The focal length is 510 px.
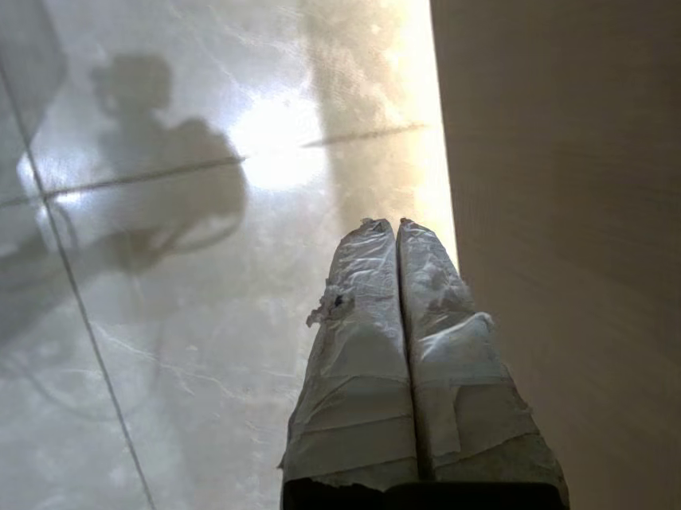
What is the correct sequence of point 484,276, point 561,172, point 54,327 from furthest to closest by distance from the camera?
point 54,327 → point 484,276 → point 561,172

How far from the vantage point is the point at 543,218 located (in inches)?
13.83

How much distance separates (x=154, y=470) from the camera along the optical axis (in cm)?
68.9

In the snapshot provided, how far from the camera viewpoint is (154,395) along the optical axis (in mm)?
661

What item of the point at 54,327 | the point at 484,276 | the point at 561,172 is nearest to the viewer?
the point at 561,172

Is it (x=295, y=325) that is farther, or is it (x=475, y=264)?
(x=295, y=325)

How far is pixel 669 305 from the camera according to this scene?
266 millimetres

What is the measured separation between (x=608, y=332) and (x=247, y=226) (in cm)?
43.0

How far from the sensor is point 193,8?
0.568 meters

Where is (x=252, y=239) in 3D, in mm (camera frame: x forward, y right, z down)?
(640, -108, -18)

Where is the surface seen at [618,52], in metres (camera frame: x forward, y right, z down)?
(0.257, 0.137, -0.100)

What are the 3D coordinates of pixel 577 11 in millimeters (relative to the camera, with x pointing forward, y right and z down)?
(277, 126, -130)

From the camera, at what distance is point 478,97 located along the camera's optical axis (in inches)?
15.50

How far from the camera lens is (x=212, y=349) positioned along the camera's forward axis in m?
0.663

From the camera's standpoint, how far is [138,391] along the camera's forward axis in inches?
25.80

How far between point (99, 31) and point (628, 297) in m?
0.556

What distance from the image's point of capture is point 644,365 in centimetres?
29.4

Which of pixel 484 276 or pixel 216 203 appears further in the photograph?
pixel 216 203

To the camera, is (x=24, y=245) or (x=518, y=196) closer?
(x=518, y=196)

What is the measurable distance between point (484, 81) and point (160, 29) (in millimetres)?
369

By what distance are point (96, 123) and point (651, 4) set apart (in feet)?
1.740

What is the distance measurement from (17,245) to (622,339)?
0.602 metres

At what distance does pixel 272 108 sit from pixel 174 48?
0.396 ft
